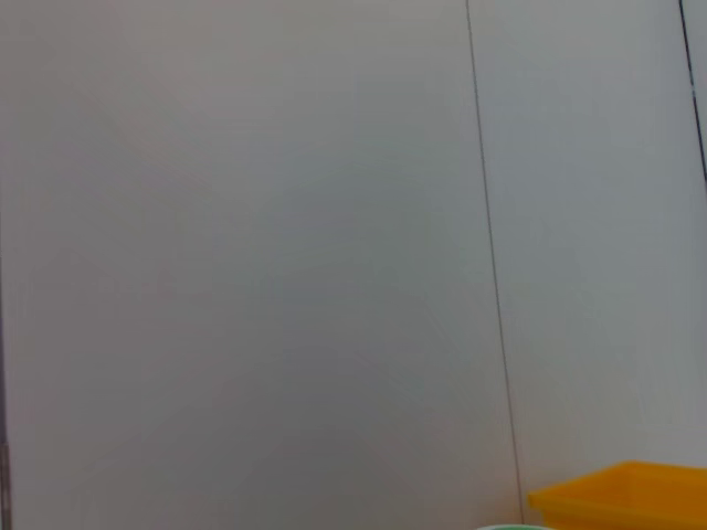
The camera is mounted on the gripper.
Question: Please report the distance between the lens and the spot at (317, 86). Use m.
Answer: Its depth is about 0.515 m.

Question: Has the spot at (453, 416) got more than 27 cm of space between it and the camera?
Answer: yes

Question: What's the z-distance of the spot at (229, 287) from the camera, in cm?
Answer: Maybe 44.9 cm.

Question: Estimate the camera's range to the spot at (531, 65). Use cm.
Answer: Approximately 66.9 cm.

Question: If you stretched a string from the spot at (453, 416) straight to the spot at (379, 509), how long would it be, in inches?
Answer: 3.9 in

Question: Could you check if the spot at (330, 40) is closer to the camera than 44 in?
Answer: yes

